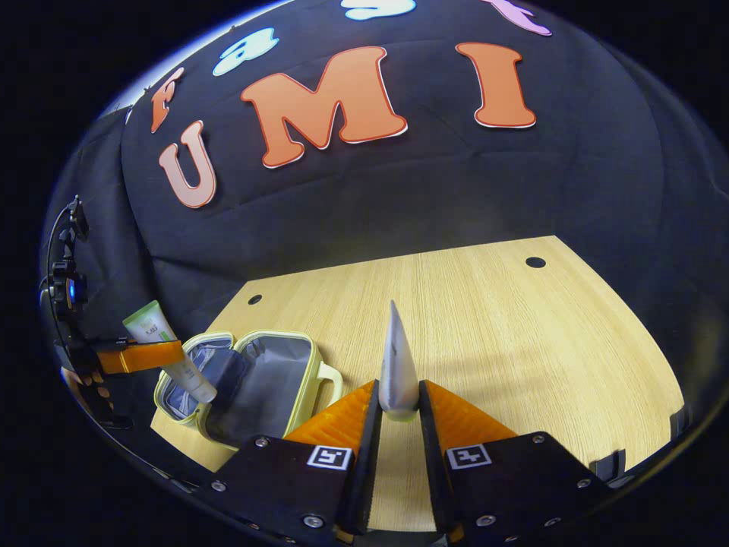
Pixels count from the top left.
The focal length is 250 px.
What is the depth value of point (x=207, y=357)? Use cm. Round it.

approximately 51 centimeters

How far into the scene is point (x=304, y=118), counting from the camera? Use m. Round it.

approximately 0.46 meters

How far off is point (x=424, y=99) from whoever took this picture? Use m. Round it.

approximately 0.41 meters

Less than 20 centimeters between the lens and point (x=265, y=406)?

no

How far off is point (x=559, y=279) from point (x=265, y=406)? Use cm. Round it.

approximately 73 centimeters

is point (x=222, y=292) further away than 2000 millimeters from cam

no

